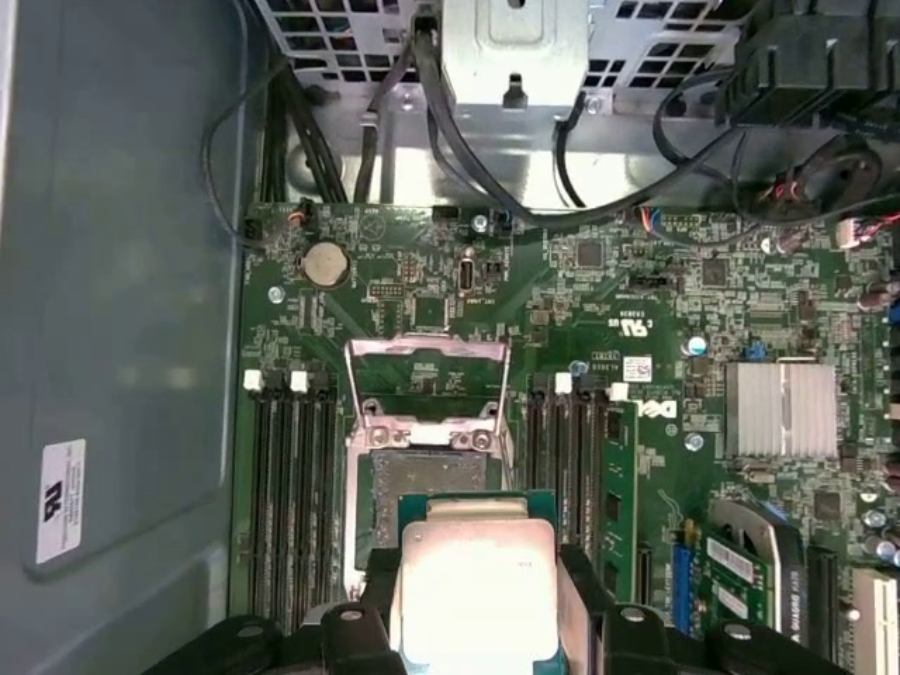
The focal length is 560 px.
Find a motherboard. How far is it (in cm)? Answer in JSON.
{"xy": [695, 394], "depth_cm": 25.6}
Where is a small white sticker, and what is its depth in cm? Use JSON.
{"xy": [61, 505], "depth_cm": 14.7}
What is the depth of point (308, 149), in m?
0.274
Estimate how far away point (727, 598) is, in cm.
20.7
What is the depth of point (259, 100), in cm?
27.4
